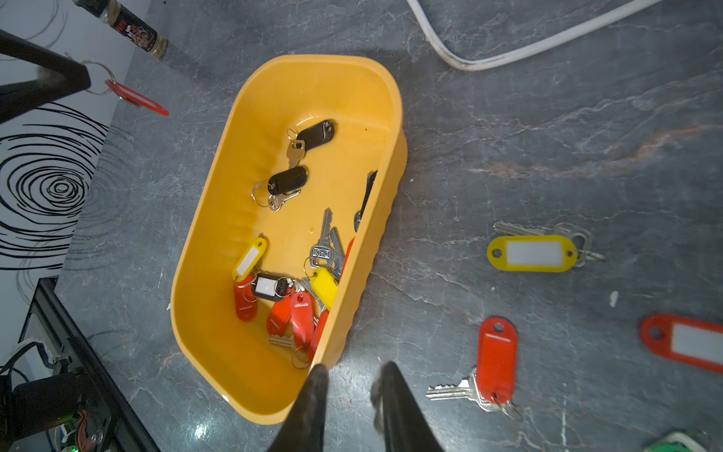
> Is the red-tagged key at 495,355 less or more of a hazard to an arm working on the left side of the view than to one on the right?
less
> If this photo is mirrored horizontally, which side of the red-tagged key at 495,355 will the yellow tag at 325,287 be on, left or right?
right
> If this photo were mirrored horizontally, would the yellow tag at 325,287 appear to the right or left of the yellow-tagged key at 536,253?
right
